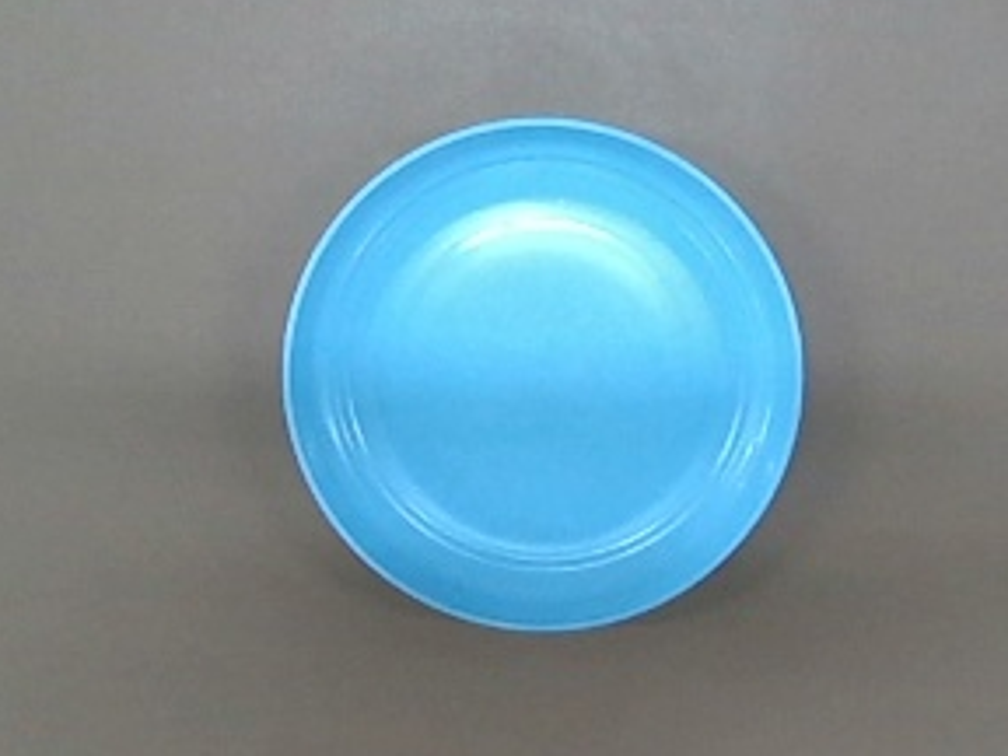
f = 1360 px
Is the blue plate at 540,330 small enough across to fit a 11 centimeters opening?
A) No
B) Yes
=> A) No
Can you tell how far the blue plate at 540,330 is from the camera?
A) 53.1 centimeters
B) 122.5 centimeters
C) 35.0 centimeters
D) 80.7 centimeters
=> A) 53.1 centimeters
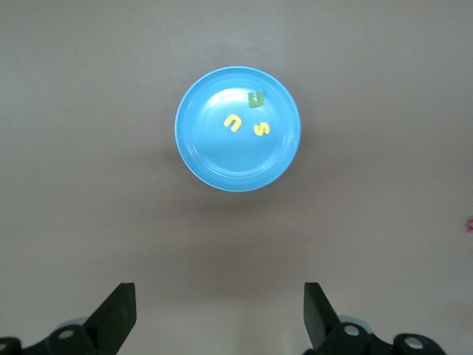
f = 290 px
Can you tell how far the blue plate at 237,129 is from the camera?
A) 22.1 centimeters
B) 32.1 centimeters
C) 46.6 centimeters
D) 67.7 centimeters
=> C) 46.6 centimeters
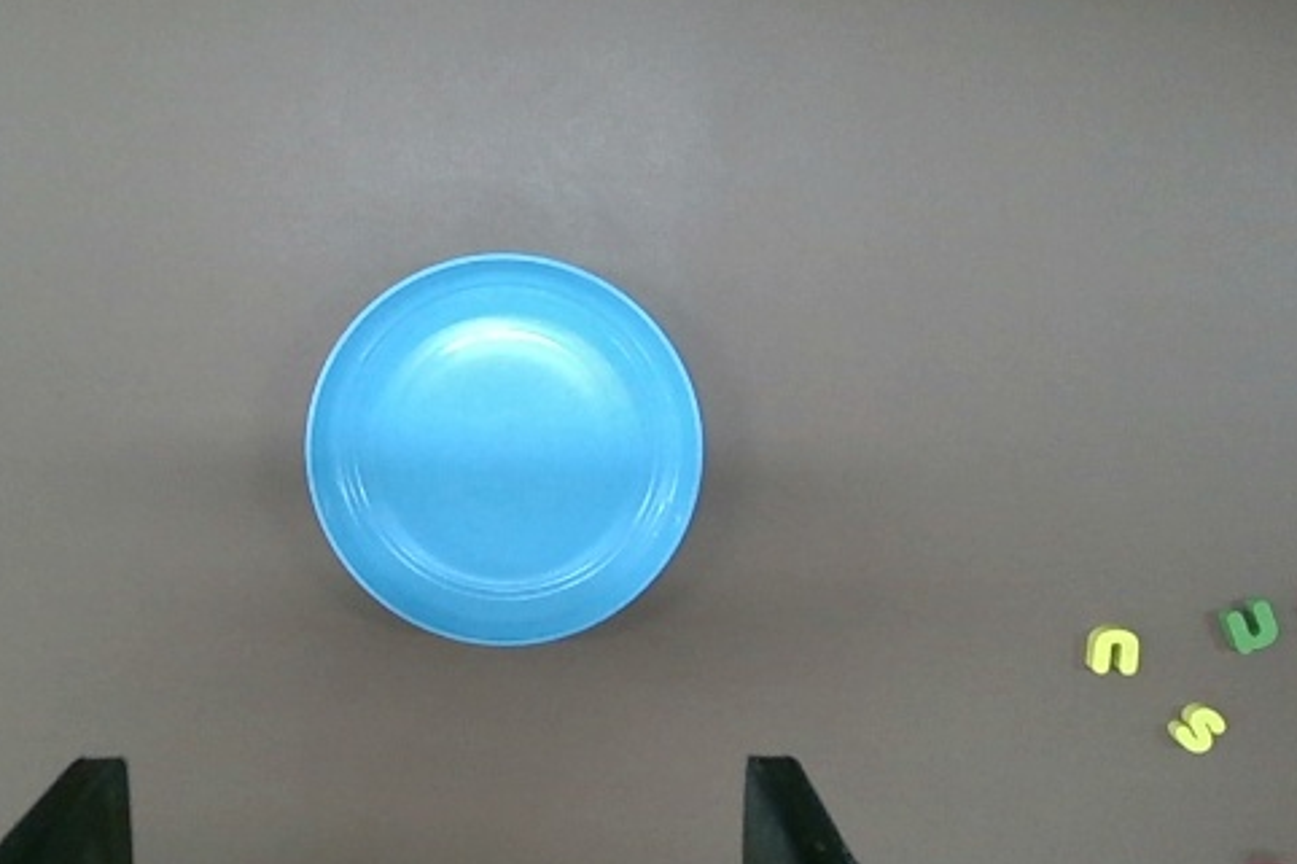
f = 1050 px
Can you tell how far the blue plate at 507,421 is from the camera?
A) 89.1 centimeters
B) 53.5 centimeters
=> B) 53.5 centimeters
